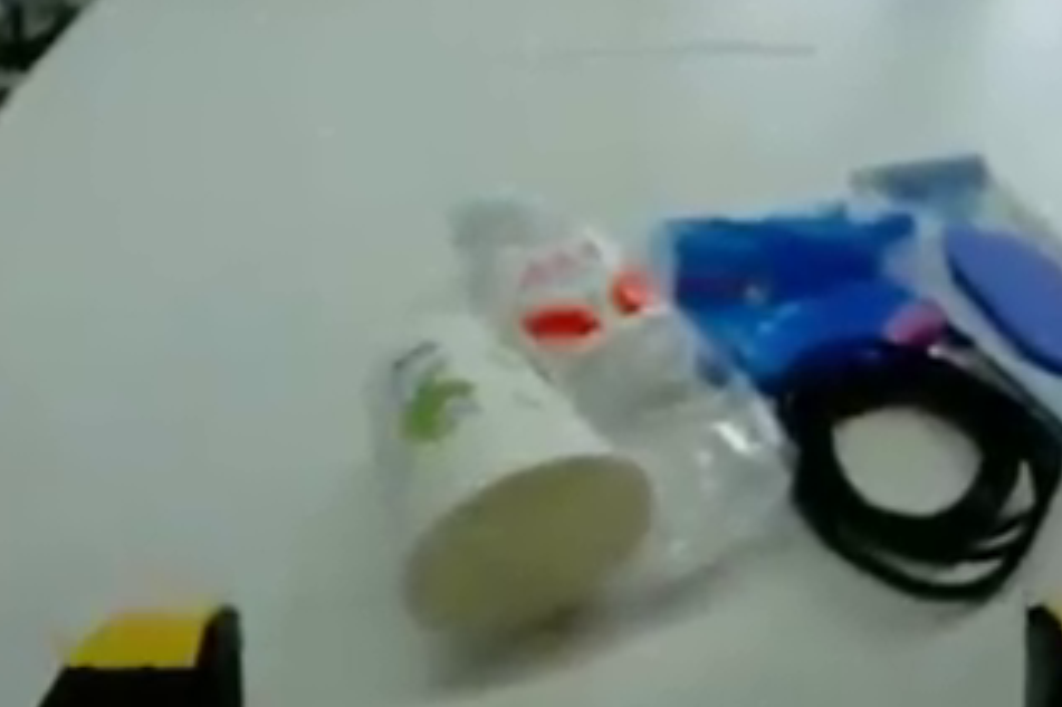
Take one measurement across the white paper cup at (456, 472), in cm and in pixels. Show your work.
True size ≈ 8.6 cm
Edges: (376, 395), (586, 597)
Size in the image = √((586 − 376)² + (597 − 395)²) = 291 px
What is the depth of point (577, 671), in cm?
18.9
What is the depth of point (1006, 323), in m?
0.318
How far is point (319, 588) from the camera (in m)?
0.196
